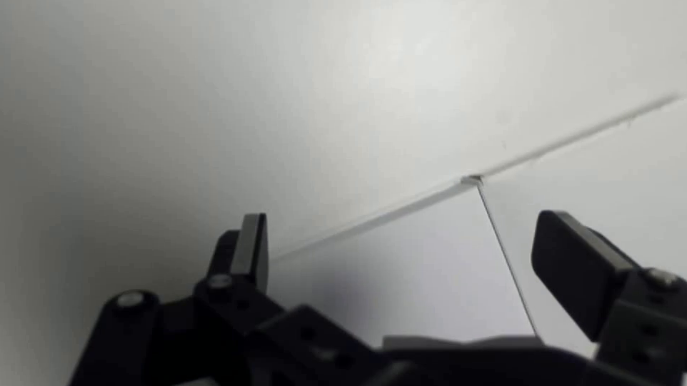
The range from the camera to the open pages @ <425, 253> is 34.8 cm.
The distance separating the open pages @ <425, 253> and pixel <568, 63> is roughly 18.2 cm.
The distance between the lens and pixel <568, 63> is 37.9 cm.
The scene depth at pixel <491, 106> is 37.8 cm.
Measured in 3D, the distance from pixel <78, 302> to pixel <381, 369> is 36.4 cm.
The distance from the camera to pixel <381, 369> is 8.2 cm.
From the viewpoint of this photo, pixel <169, 260> is 37.3 cm away.
The estimated depth of pixel <78, 302> from the camera is 37.1 cm.
